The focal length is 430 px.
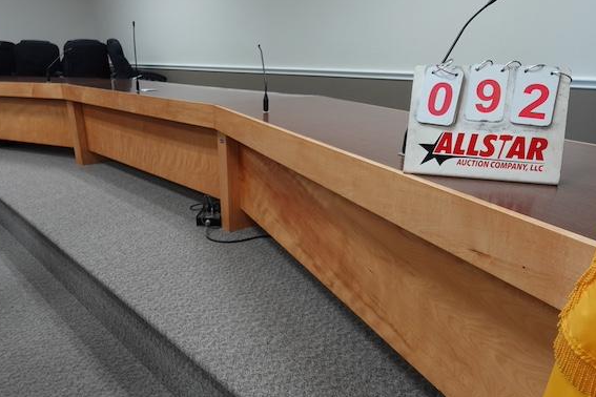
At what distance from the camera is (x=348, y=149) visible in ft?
3.28

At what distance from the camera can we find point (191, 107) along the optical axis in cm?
179

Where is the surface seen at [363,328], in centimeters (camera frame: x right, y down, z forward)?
(18, 37, 122)

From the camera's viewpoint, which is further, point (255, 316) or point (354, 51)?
point (354, 51)

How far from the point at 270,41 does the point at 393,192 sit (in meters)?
3.15

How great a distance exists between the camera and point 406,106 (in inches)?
113

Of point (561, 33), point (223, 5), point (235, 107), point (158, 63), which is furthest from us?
point (158, 63)

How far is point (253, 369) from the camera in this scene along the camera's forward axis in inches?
41.1

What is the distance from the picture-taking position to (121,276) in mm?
1462

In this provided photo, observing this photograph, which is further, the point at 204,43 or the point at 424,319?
the point at 204,43

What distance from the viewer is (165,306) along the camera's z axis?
50.9 inches

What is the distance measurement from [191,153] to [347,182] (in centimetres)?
122

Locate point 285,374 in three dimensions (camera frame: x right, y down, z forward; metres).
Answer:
(-0.03, 0.43, 1.03)

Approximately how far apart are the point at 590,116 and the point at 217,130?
1834 mm

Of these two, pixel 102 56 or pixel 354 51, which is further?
pixel 102 56

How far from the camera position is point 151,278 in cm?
145

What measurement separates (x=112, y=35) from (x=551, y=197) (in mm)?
5970

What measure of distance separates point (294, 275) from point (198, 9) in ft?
11.9

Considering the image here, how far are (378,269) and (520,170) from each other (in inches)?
15.3

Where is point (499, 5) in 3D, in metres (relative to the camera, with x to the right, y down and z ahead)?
(1.05, -1.01, 2.34)

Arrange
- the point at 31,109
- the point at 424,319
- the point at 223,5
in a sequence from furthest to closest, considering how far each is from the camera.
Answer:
the point at 223,5 > the point at 31,109 > the point at 424,319

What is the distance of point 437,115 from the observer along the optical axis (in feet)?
2.48

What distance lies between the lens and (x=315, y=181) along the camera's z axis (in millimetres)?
1082
